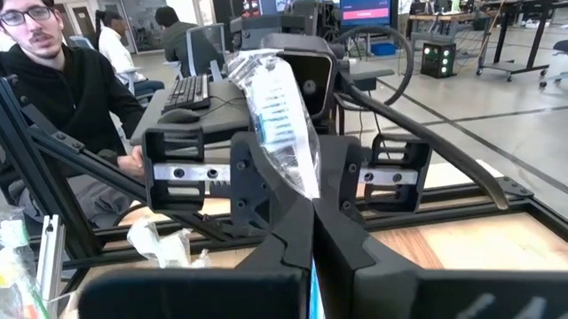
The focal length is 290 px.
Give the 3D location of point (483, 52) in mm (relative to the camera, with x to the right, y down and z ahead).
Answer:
(3090, -1675, 4420)

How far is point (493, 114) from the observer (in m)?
3.002

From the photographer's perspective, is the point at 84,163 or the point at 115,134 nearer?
the point at 84,163

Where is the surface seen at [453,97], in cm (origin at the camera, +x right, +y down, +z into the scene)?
(210.5, -77.8, 353.7)

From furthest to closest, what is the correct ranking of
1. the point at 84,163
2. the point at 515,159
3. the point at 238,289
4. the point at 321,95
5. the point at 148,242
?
the point at 515,159 → the point at 84,163 → the point at 148,242 → the point at 321,95 → the point at 238,289

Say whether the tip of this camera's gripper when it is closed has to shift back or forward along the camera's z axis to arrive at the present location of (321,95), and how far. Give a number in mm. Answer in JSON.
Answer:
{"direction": "forward", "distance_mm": 78}

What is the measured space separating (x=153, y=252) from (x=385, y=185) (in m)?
0.204

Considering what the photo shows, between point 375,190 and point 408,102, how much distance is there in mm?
3800

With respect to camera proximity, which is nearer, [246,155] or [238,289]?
[238,289]

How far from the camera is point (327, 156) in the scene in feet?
0.538

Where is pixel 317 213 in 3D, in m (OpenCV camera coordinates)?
(0.011, 0.016, 0.091)

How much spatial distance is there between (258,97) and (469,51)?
5.824 metres

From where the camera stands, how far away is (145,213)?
564mm

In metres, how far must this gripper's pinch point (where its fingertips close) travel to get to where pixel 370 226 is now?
0.392

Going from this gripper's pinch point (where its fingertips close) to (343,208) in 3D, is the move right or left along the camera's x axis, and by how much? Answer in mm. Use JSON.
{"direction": "right", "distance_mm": 26}

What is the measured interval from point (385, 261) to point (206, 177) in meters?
0.141

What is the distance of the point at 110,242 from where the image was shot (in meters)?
0.495

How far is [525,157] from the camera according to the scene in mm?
2253

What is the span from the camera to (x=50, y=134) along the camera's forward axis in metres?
0.360

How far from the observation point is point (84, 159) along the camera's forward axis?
1.245 feet

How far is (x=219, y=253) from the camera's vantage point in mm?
462

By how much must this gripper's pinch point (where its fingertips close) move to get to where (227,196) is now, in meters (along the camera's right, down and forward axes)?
(-0.047, 0.005, 0.079)

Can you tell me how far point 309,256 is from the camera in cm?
6.5

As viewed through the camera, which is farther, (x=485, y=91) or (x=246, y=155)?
(x=485, y=91)

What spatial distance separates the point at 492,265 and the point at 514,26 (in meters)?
5.869

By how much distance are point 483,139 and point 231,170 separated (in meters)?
3.025

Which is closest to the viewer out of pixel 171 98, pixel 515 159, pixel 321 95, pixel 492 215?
pixel 321 95
